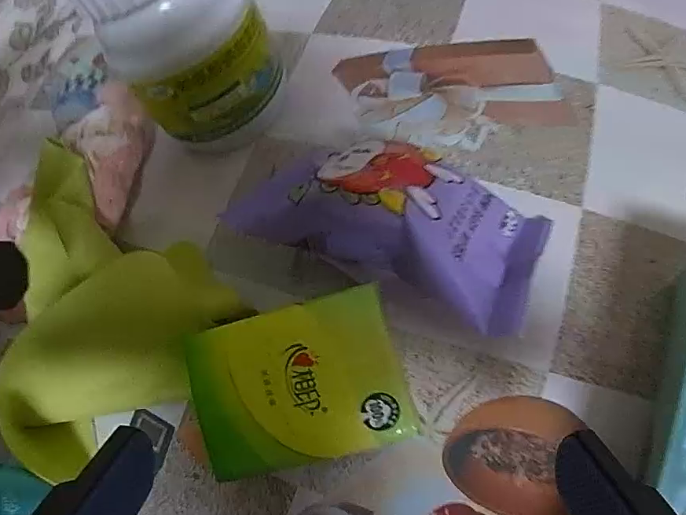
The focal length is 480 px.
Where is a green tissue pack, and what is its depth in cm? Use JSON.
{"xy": [295, 385], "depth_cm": 13.4}
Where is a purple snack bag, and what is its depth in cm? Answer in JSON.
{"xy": [379, 207], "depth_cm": 12.9}
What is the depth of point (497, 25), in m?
0.191
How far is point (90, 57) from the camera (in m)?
0.243
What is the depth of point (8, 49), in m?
0.281
